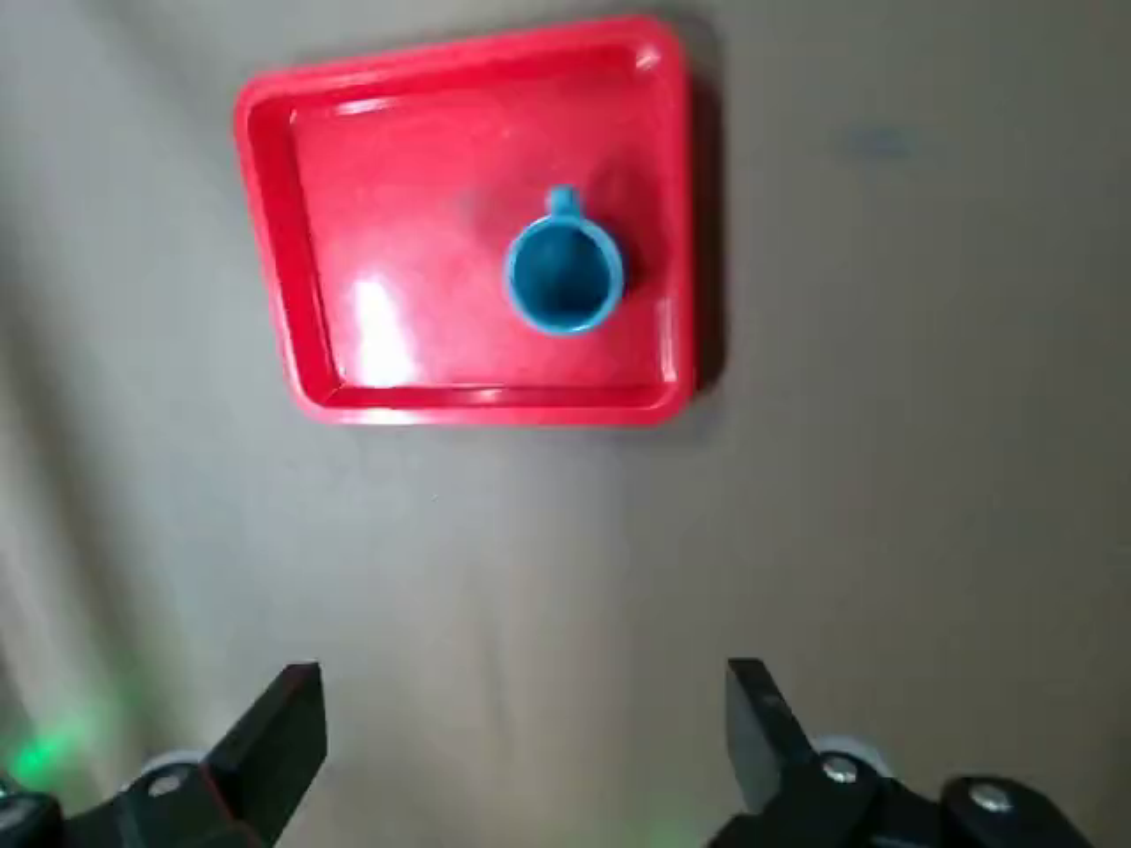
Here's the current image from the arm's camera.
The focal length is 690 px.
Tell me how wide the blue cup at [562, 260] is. 7.5 centimeters
